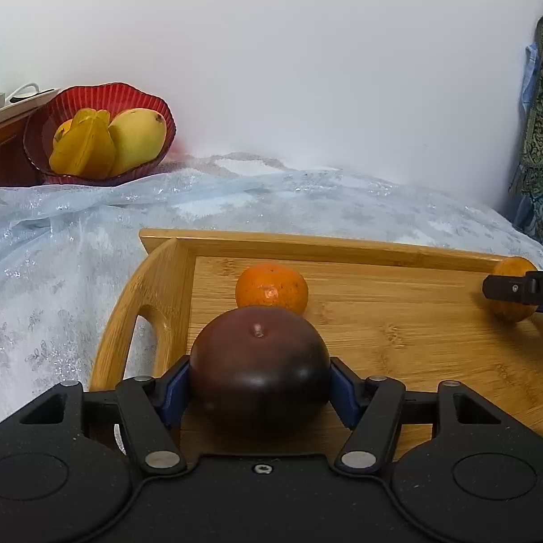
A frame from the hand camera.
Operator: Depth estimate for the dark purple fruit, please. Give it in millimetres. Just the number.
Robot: 116
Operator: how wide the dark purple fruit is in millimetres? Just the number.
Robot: 53
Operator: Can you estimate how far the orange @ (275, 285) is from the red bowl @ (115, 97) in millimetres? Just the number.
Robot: 438
